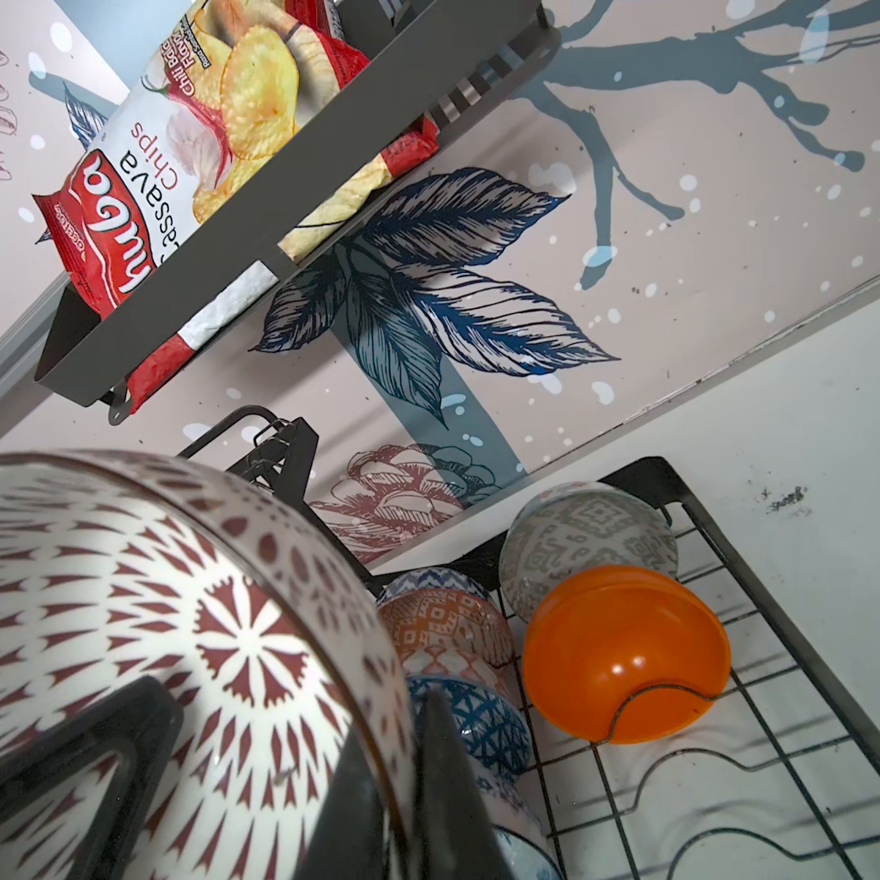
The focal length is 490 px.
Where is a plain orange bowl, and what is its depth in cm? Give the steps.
Position in the image: (622, 633)
Endpoints: (524, 647), (730, 663)
Span in the image = sqrt((730 - 524)^2 + (663 - 647)^2) = 207 px
True span: about 11.1 cm
Distance from the camera = focal length * true span / span in the image = 490 * 11.1 / 207 = 26.3 cm
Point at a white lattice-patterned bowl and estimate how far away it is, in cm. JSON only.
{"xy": [75, 573], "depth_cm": 11.7}
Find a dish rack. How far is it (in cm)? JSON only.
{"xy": [451, 53], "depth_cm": 25.4}
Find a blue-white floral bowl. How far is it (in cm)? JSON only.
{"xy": [427, 578], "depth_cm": 37.1}
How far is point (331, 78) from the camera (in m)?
0.283
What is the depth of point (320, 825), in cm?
6.4
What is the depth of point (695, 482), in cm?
41.2
